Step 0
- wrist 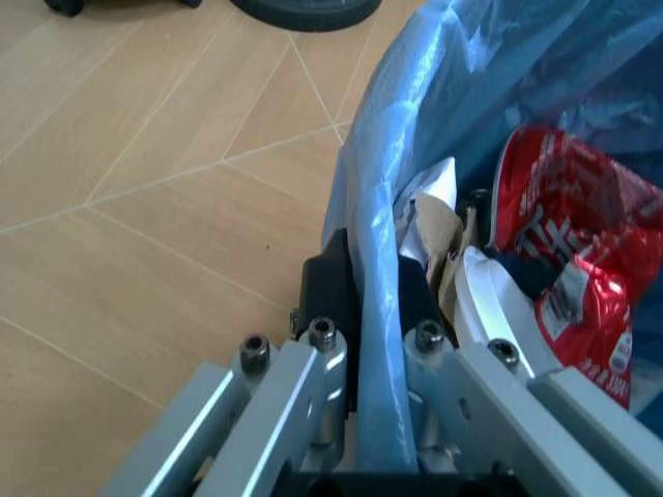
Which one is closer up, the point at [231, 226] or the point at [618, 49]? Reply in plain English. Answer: Looks like the point at [618, 49].
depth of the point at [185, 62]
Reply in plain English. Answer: Approximately 638 mm.
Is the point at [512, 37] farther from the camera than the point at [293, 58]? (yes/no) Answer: no
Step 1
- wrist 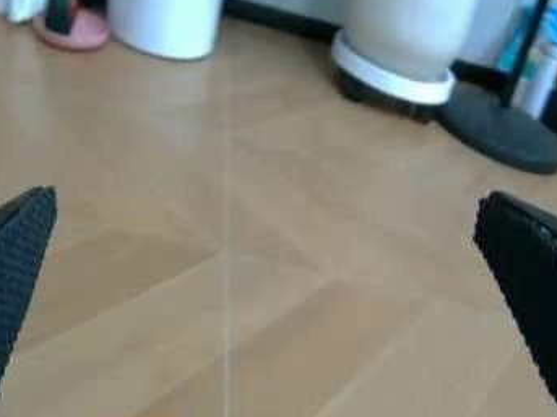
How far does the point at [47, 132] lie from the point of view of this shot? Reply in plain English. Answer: Somewhere near 1073 mm.
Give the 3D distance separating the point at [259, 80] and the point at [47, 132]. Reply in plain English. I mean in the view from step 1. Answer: Close to 716 mm.
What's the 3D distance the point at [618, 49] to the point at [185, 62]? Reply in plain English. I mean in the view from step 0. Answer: About 668 mm apart.
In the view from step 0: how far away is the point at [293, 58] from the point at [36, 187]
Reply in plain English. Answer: Roughly 464 mm.
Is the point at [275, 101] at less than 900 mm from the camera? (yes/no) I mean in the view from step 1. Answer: no
